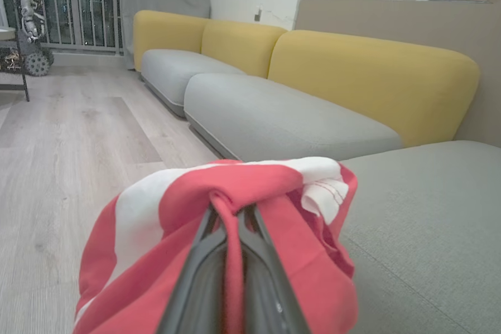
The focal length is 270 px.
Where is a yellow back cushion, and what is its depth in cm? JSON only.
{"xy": [404, 83], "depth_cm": 115.8}
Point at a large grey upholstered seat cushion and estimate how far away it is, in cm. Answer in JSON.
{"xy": [270, 122], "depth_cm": 106.0}
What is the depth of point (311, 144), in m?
0.912
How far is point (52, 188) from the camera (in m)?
1.040
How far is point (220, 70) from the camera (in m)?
1.864
